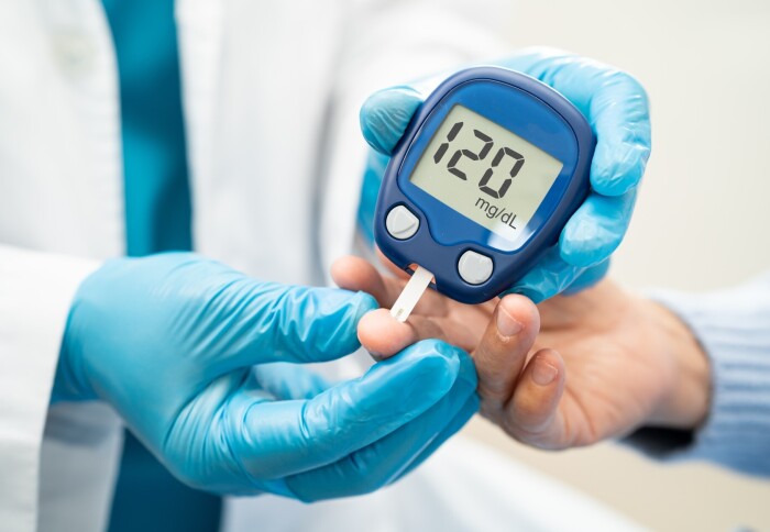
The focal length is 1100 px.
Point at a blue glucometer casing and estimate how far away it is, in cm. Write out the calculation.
Position in the image: (484, 181)
Opposite edges: (425, 267), (548, 87)
Size in the image = √((548 - 425)² + (267 - 87)²) = 218 px
Physical size ≈ 7.4 cm
Distance from the camera = focal length · physical size / size in the image = 1100 · 7.4 / 218 = 37.3 cm
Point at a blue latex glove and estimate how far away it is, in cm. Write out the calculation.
Position in the image: (239, 388)
Opposite edges: (67, 329), (453, 431)
Size in the image = √((453 - 67)² + (431 - 329)²) = 399 px
Physical size ≈ 14.0 cm
Distance from the camera = focal length · physical size / size in the image = 1100 · 14.0 / 399 = 38.6 cm
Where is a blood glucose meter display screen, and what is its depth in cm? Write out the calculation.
Position in the image: (485, 172)
Opposite edges: (428, 144), (541, 200)
Size in the image = √((541 - 428)² + (200 - 144)²) = 126 px
Physical size ≈ 4.3 cm
Distance from the camera = focal length · physical size / size in the image = 1100 · 4.3 / 126 = 37.5 cm
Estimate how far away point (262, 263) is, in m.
0.516
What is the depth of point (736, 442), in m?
0.510
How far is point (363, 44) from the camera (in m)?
0.567
